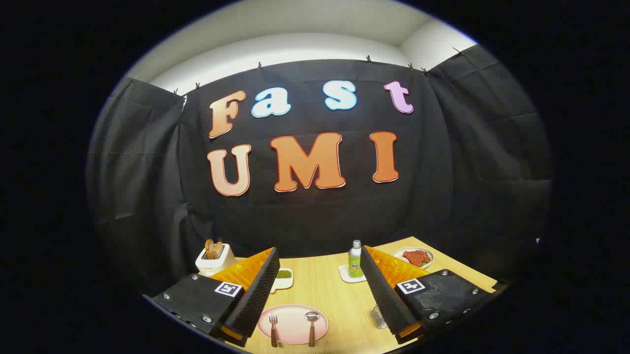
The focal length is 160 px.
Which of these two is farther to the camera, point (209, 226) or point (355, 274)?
point (209, 226)

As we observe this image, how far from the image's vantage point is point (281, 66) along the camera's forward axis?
0.69 metres

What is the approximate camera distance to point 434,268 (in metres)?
0.41

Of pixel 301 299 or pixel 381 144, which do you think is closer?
pixel 301 299

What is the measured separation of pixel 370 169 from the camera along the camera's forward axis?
2.488 feet

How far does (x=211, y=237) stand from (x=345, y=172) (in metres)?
0.90

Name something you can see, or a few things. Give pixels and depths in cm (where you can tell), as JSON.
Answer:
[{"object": "white coaster", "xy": [344, 275], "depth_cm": 51.9}, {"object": "pink plate", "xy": [292, 320]}, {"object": "spoon", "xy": [312, 318]}, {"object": "wire cutlery holder", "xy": [378, 316]}]

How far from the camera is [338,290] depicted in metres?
0.43

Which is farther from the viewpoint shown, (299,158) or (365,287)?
(299,158)

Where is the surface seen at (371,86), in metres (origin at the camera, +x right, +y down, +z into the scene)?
(0.301, -0.627, 0.709)

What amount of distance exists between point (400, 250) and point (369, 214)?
0.27 metres

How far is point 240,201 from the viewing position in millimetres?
769

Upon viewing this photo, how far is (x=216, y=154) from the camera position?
739 mm

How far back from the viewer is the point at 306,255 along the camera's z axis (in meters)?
0.80

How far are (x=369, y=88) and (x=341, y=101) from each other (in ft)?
0.70

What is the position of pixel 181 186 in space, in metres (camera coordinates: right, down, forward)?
(-0.842, 0.017, 0.733)

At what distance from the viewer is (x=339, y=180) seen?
2.477 ft

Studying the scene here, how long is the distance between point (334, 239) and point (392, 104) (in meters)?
0.90
